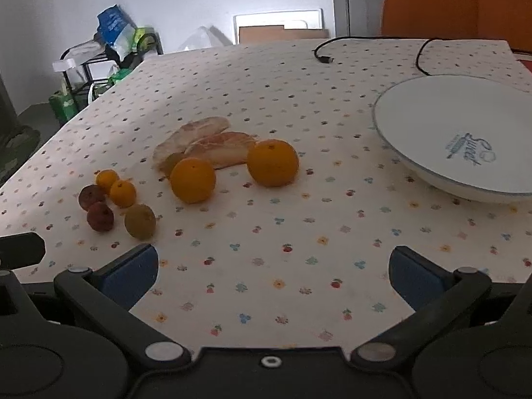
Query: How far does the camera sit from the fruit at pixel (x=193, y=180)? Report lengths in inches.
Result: roughly 11.5 inches
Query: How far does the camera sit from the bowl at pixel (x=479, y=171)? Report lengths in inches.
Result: roughly 11.2 inches
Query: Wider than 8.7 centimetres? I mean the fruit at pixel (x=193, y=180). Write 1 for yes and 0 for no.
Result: 0
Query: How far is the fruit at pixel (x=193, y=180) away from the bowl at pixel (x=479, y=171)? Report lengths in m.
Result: roughly 0.249 metres
